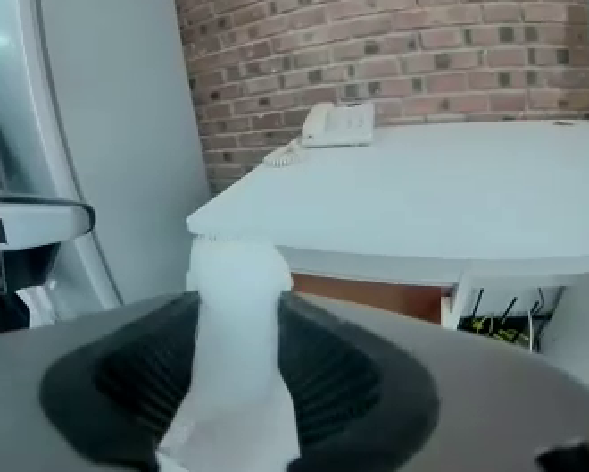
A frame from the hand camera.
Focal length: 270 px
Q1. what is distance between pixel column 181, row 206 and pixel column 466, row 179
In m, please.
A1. About 0.756 m.

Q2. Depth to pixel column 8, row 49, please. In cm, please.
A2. Around 26.1 cm.

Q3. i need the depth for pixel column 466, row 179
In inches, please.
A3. 14.3 in from the camera.

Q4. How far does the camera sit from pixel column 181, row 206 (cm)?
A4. Pixel column 181, row 206 sits about 81.1 cm away.

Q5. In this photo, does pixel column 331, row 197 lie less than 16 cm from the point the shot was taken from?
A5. no

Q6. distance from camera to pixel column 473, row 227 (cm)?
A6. Estimated at 26.7 cm.

